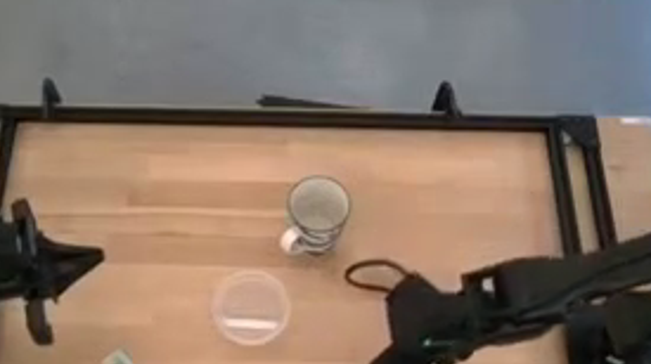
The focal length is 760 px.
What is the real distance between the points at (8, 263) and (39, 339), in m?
0.092
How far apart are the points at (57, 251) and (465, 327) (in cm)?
47.6
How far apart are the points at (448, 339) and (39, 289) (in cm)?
46.3
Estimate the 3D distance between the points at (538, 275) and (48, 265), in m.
0.539
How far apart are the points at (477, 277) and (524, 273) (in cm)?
5.5
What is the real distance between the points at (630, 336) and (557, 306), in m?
0.220
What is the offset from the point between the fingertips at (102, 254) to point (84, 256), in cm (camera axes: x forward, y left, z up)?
-1.3, 2.0, -0.3
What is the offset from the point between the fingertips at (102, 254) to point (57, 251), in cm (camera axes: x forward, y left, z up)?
-1.7, 5.0, 0.3
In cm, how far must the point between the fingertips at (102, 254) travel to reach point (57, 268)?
5.8
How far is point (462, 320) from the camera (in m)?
0.793
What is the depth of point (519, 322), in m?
0.752
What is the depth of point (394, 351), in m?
0.885
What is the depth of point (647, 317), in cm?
88.5
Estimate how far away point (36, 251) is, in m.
0.897
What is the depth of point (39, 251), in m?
0.898
